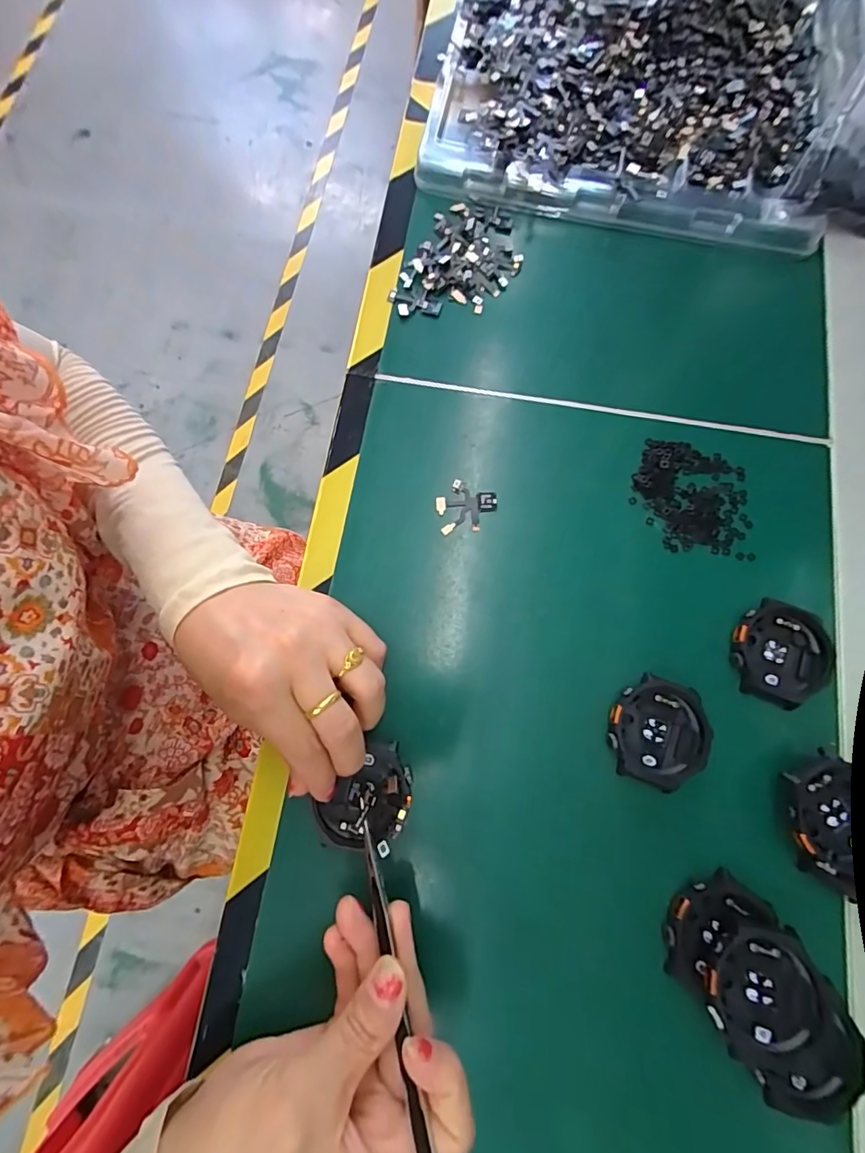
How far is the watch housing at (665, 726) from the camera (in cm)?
25.1
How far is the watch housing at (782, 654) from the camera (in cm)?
26.0
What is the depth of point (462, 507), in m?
0.279
